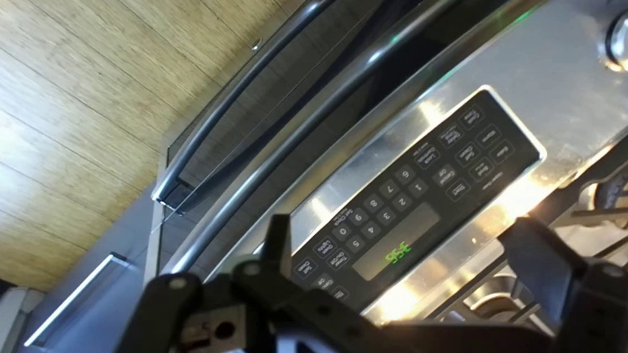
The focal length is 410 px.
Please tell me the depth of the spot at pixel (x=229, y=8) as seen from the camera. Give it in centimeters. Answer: 107.8 centimeters
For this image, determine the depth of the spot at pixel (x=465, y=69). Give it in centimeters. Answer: 32.5 centimeters
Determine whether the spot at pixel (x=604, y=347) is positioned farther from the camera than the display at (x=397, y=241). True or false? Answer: false
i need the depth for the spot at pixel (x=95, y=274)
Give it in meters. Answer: 1.013 meters
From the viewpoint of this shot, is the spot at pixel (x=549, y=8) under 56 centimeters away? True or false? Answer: true
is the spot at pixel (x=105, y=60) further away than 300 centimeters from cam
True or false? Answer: false
